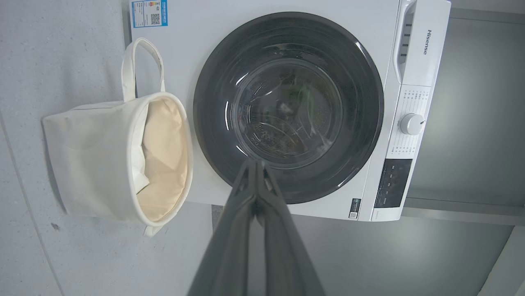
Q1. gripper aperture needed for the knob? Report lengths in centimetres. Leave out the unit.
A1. 6.1

